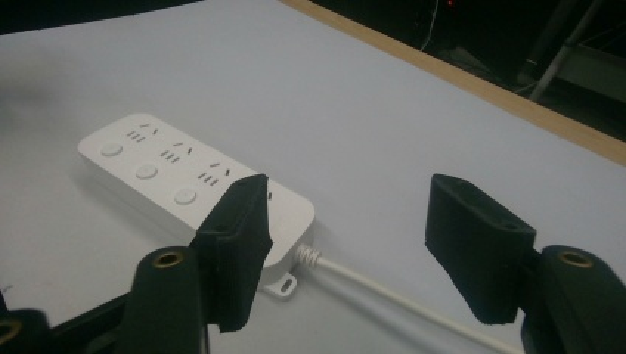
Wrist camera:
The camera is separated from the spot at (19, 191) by 26.6 cm.
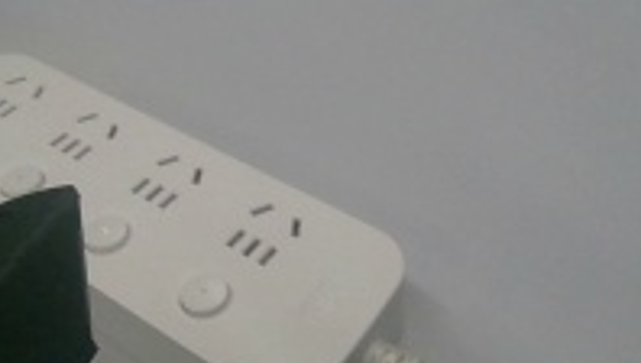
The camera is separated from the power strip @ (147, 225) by 23.0 cm.
